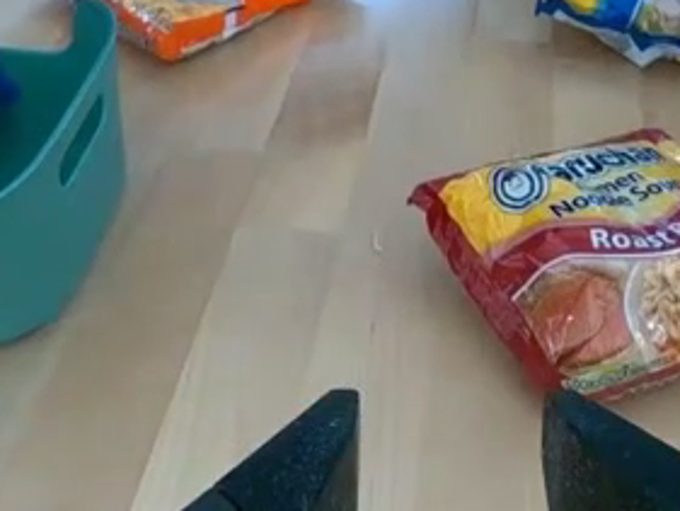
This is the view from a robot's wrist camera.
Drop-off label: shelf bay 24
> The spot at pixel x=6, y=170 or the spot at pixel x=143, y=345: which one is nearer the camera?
The spot at pixel x=143, y=345.
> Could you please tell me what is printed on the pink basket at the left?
The basket is teal, not pink.
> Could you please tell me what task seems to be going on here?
Picking up packets of instant noodles
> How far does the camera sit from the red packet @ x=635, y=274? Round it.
~28 centimeters.
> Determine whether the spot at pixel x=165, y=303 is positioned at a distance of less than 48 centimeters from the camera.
Yes.
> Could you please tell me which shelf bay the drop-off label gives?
The drop-off label gives shelf bay 24.
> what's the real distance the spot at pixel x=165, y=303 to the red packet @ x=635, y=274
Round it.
~19 centimeters.
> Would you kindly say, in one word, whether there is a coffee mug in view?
No
